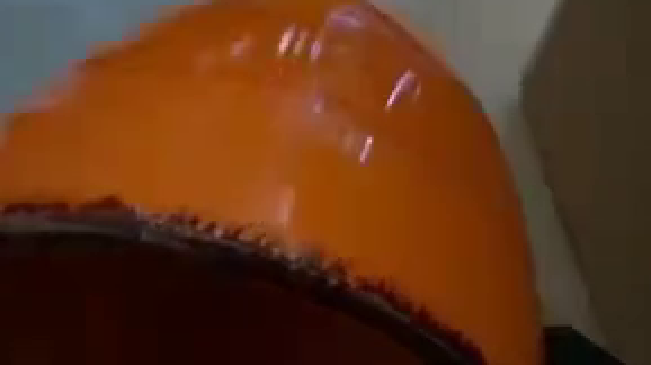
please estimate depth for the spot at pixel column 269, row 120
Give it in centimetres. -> 8.1
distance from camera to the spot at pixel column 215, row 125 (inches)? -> 3.1
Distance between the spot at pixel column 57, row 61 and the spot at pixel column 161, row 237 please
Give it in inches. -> 15.3
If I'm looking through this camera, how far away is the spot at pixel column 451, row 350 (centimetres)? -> 7.1
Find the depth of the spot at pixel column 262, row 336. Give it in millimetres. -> 132
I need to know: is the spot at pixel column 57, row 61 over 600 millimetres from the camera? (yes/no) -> No
